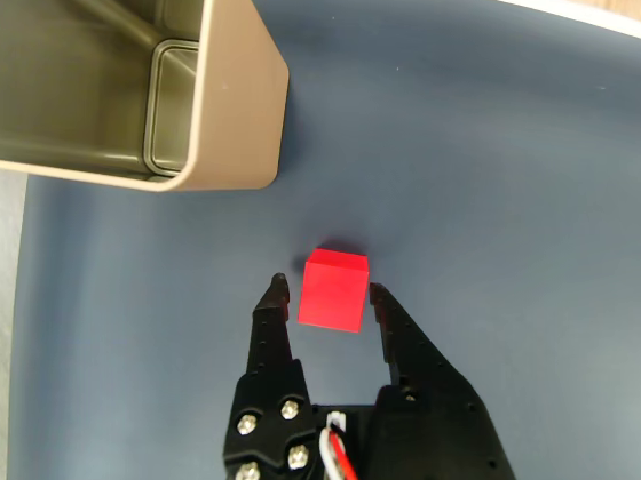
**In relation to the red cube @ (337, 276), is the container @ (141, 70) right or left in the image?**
Left.

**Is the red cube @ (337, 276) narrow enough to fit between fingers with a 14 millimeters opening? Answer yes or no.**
No.

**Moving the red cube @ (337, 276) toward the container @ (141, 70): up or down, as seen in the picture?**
Up.

